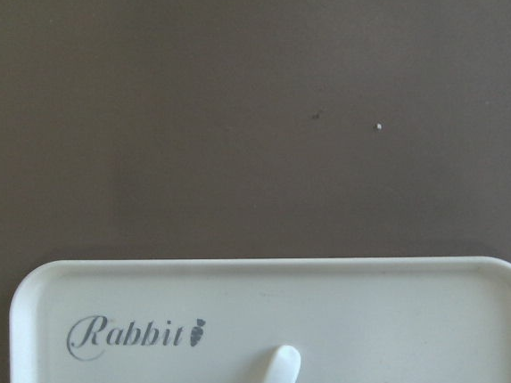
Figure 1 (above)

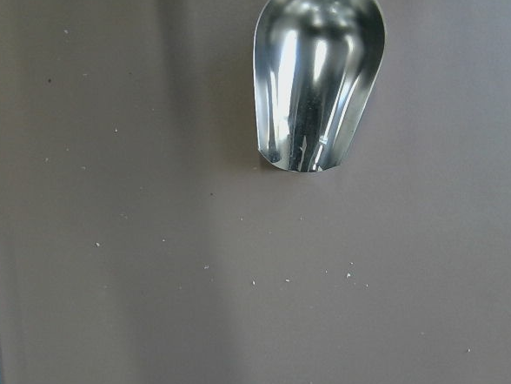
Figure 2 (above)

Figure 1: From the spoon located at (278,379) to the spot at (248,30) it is 0.212 meters.
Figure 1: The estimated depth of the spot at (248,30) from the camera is 0.255 meters.
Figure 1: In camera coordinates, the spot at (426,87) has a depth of 0.240 meters.
